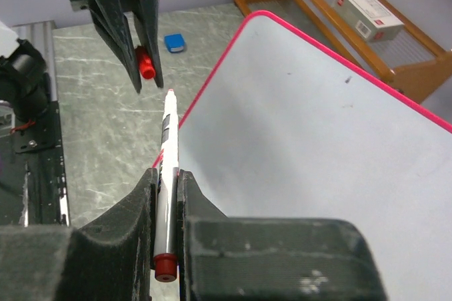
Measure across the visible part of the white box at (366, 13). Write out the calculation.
True size ≈ 6.8 cm
Opposite edges: (353, 28), (378, 0)
Size in pixels = sqrt((378 - 353)^2 + (28 - 0)^2) = 38 px
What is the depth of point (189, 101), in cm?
60.9
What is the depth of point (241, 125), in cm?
36.4
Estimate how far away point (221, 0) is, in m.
0.820
